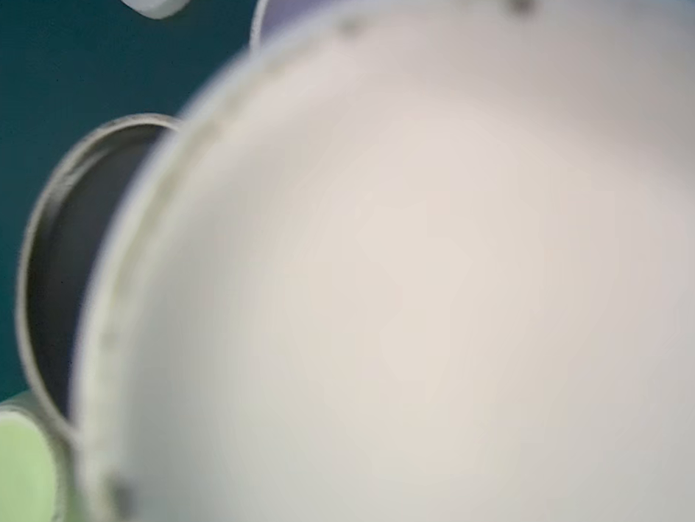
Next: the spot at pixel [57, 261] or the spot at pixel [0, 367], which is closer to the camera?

spot at pixel [57, 261]

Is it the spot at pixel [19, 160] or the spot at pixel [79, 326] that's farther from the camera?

spot at pixel [19, 160]

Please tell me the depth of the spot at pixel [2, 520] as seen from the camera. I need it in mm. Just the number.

209

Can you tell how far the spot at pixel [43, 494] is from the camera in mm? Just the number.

200

